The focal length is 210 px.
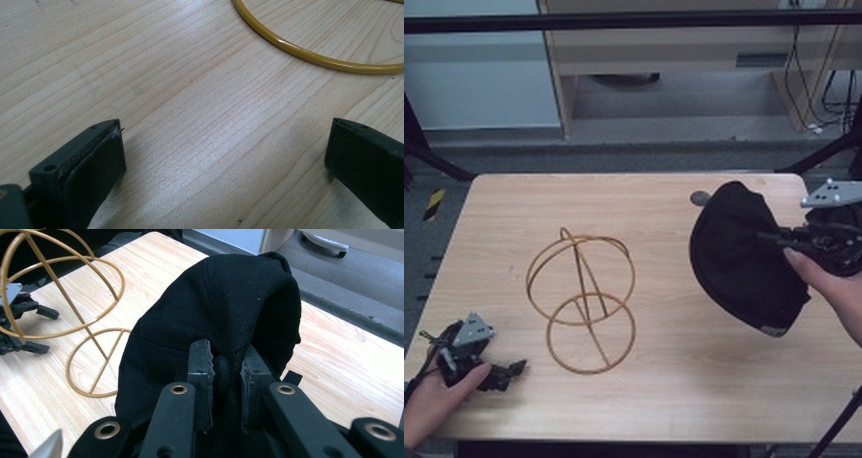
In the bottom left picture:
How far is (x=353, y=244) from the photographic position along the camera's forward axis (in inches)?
45.13

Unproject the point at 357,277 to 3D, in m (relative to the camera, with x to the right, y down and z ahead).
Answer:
(1.158, -0.483, 1.523)

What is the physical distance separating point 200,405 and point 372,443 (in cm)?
5.1

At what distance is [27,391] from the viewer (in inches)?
14.81

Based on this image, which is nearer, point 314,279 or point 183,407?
point 183,407

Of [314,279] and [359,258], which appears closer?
[314,279]

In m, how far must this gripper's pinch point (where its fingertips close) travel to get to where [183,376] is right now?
0.030

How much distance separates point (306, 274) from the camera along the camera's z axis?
5.081ft

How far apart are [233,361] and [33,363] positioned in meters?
0.476

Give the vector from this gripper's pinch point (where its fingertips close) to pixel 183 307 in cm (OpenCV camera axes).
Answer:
(-2.0, -2.8, 1.4)

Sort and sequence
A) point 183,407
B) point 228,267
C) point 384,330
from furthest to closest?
point 384,330
point 228,267
point 183,407

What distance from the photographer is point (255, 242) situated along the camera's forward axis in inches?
59.52

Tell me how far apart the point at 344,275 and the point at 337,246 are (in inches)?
10.20

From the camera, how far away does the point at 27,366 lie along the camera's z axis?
406mm

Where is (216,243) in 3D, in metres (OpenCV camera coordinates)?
(0.125, -0.824, 1.711)

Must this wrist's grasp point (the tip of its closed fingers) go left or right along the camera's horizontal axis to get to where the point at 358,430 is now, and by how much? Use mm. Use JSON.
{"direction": "right", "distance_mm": 32}

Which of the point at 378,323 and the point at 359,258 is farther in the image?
the point at 359,258

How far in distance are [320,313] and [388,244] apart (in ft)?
3.166

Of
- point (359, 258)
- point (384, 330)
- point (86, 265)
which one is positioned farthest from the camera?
point (359, 258)

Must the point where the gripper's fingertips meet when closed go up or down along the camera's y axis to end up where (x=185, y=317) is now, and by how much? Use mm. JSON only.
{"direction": "up", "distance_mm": 22}

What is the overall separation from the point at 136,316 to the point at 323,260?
1.737 m

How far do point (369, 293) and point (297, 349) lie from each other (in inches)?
56.49

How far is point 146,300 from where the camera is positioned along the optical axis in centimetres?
51.6

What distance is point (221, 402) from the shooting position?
0.088 metres

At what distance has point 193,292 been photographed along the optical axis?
0.419ft

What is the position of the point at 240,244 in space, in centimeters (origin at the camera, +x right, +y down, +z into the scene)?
(30.2, -76.3, 159.9)

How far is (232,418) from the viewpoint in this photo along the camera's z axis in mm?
86
